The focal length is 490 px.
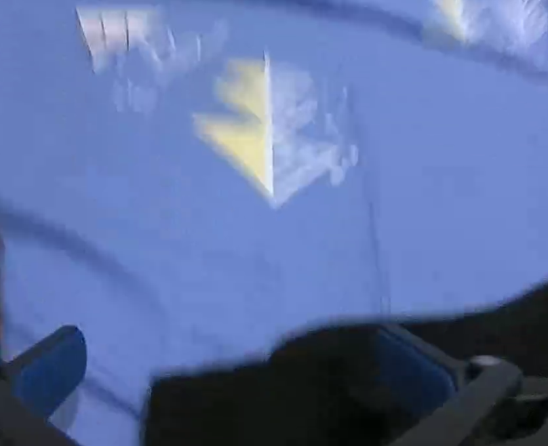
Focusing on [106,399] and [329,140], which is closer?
[106,399]

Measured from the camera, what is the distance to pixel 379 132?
0.32 m

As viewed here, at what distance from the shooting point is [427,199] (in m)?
0.28

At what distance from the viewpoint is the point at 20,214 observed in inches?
8.59

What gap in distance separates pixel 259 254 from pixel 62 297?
9.3cm

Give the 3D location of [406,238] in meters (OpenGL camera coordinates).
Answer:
(0.072, -0.008, -0.258)

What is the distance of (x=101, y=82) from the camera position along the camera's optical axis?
30.6 cm

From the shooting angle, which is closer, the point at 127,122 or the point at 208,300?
the point at 208,300

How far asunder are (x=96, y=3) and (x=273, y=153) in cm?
25.4

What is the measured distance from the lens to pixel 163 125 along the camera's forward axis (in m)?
0.28

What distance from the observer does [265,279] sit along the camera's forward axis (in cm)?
22.4

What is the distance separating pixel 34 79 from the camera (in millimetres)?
299

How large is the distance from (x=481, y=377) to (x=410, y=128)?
0.861 ft

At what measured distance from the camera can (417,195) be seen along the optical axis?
283 millimetres

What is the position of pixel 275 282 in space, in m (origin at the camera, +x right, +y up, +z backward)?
(0.001, -0.027, -0.224)

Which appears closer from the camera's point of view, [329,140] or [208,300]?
[208,300]

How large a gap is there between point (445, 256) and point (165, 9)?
313mm
